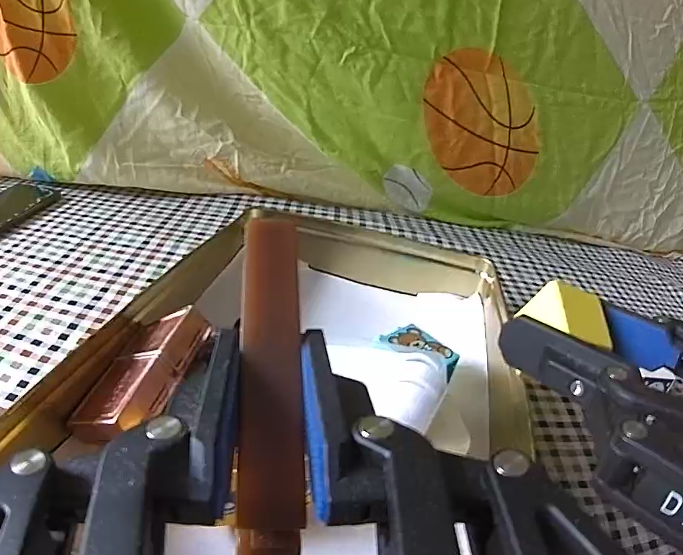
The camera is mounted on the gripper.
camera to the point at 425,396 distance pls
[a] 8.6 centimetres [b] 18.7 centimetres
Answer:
[b]
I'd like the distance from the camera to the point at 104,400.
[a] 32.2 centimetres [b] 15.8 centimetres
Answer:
[b]
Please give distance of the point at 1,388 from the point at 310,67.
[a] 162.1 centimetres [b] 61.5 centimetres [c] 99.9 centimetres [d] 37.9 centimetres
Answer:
[d]
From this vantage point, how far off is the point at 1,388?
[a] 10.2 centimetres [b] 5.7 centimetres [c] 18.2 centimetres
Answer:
[c]
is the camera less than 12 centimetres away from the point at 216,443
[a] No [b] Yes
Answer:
[b]
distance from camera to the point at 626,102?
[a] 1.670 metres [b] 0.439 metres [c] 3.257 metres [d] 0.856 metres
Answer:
[b]
